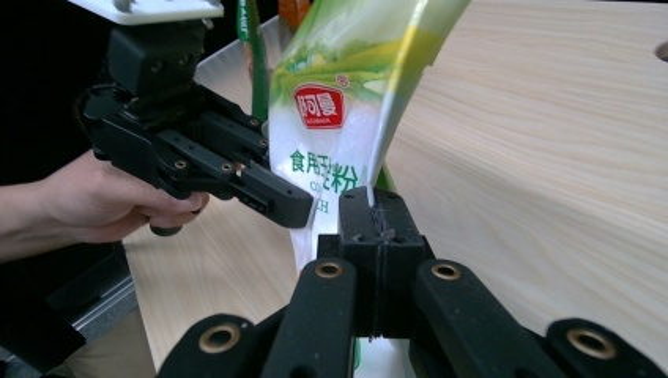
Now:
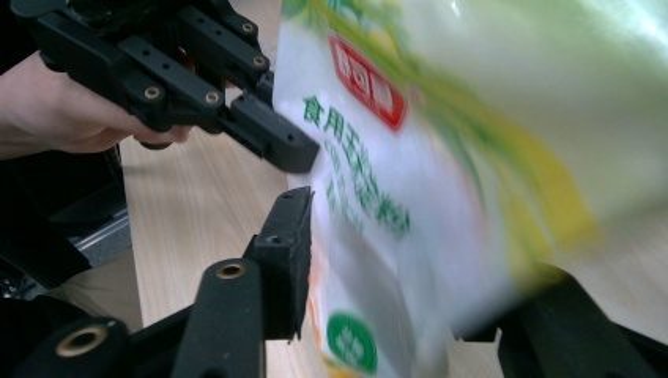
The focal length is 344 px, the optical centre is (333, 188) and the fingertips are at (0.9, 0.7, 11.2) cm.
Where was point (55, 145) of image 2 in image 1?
[79, 235]
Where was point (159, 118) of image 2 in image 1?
[183, 186]
